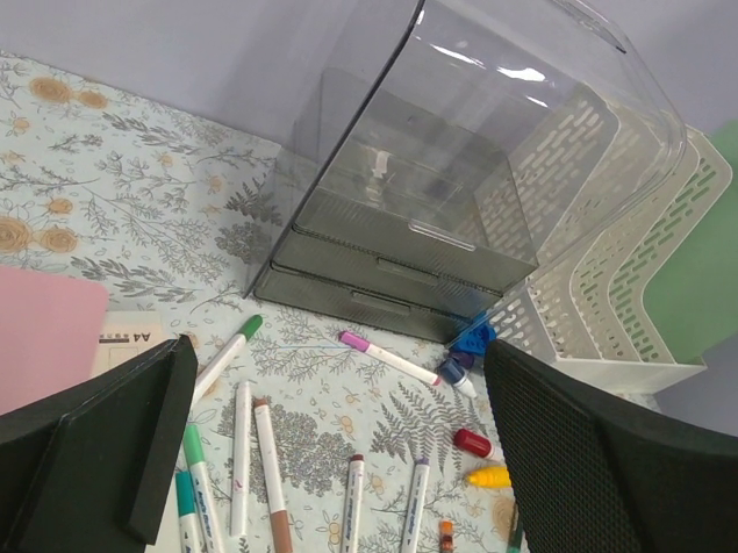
i need the depth for the spot at (187, 497)
I need it in centimeters. A rough figure will do. Digits only.
=> 35
From where the camera stands, is the spot at (142, 437) or the spot at (229, 380) closer?
=> spot at (142, 437)
So is the spot at (148, 66) further from the camera than 100 centimeters, would you say? Write 1 for yes and 0 for no.
=> 0
What is the depth value of the spot at (107, 376) in centimeters? A rough figure will do. Digits only.
=> 11
How far does the camera sit from the spot at (249, 44) in centimeters? A rough figure will do. Digits only.
=> 55
